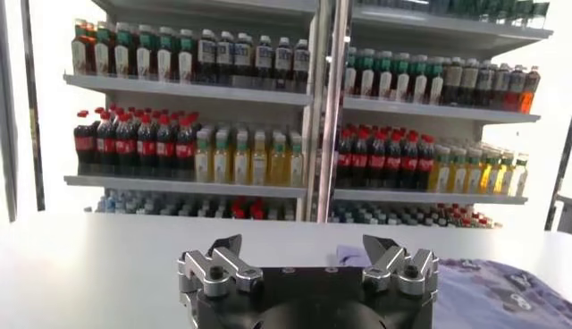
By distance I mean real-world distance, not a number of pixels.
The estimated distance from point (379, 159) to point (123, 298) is 1.03m.
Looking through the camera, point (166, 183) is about 1.09m away.
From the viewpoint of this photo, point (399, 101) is 1.18m away.
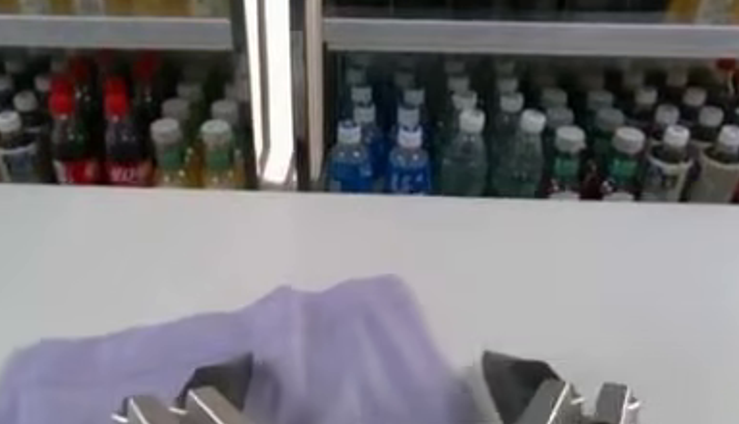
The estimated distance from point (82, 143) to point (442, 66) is 0.55m.
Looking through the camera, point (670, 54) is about 0.80m away.
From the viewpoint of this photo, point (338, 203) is 0.30m away.
